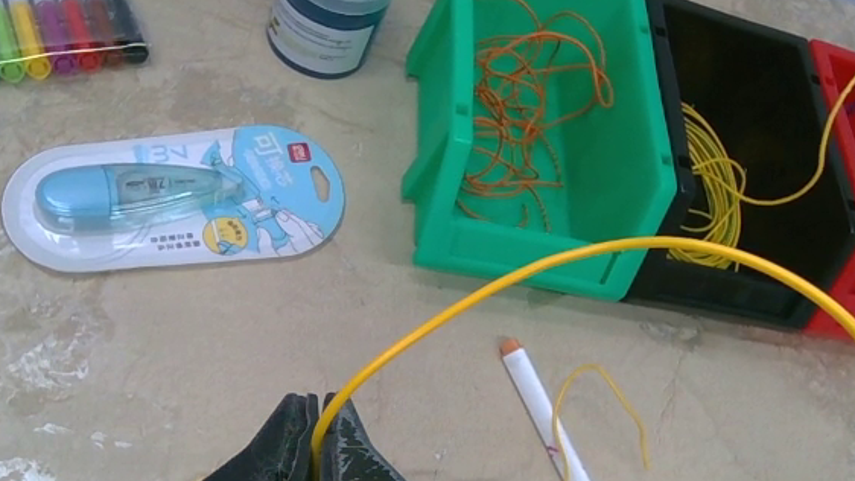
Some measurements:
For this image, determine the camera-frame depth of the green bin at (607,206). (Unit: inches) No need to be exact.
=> Roughly 14 inches.
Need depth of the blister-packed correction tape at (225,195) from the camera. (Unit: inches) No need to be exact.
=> Depth: 13 inches.
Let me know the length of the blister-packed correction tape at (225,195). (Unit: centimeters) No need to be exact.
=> Around 17 centimeters long.
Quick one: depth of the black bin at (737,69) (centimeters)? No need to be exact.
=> Maybe 42 centimeters.
